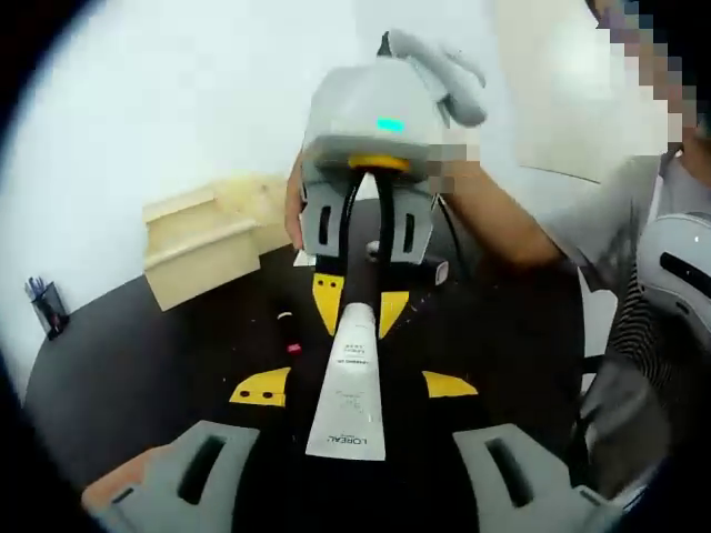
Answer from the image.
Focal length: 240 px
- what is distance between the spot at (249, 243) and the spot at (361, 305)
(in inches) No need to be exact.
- 5 inches
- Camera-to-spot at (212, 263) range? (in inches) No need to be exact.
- 8 inches
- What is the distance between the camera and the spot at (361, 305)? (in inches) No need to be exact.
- 8 inches
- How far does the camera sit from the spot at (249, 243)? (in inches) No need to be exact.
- 9 inches
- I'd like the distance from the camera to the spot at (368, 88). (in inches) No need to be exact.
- 3 inches
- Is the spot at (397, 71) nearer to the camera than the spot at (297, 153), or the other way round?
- the spot at (397, 71)
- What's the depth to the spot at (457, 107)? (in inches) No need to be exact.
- 3 inches
